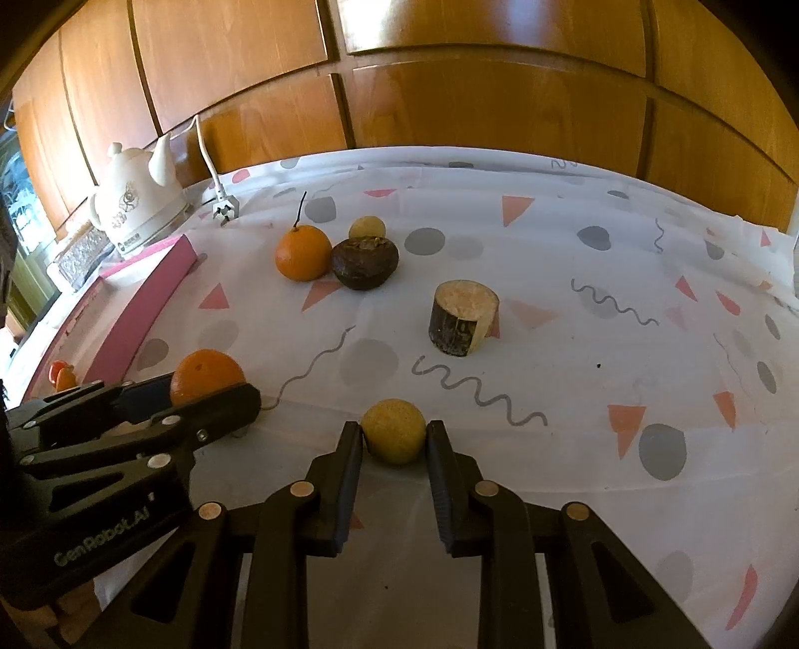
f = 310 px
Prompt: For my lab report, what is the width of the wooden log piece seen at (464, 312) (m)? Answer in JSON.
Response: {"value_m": 0.030}

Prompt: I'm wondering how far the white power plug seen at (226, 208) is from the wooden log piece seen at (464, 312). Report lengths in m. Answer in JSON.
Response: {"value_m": 0.321}

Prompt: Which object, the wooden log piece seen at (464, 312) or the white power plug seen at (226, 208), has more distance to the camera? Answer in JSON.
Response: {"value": "white power plug"}

